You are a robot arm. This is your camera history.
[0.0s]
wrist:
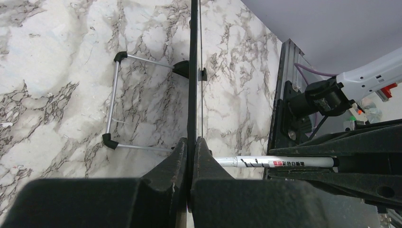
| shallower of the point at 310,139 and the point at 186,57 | The point at 186,57. |
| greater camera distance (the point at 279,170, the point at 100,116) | The point at 100,116. |
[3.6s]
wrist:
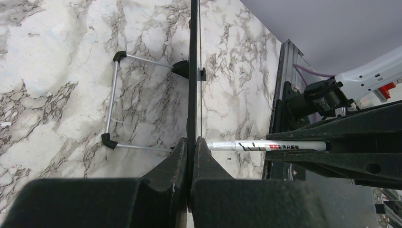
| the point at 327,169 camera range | 8.0 inches. |
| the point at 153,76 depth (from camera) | 14.2 inches. |
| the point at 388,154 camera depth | 5.9 inches. |
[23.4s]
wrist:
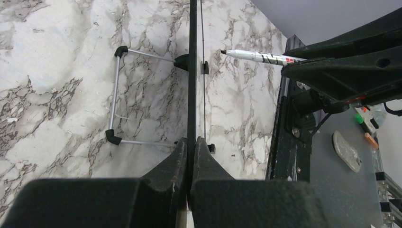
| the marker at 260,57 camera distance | 7.9 inches. |
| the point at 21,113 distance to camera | 9.2 inches. |
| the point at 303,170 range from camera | 19.7 inches. |
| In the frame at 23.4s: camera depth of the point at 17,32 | 10.2 inches. |
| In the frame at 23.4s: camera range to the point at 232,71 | 18.9 inches. |
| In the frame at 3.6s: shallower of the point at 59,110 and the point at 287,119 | The point at 59,110. |
